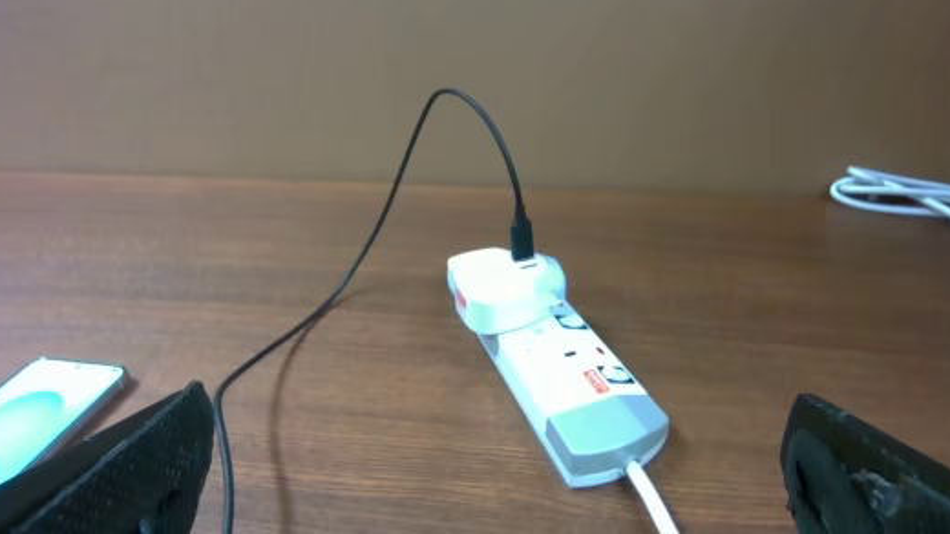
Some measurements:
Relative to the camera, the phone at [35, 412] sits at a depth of 13.1in.
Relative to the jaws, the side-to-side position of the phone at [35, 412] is 10.4in to the left.
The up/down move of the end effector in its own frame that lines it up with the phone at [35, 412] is 6.9in down.
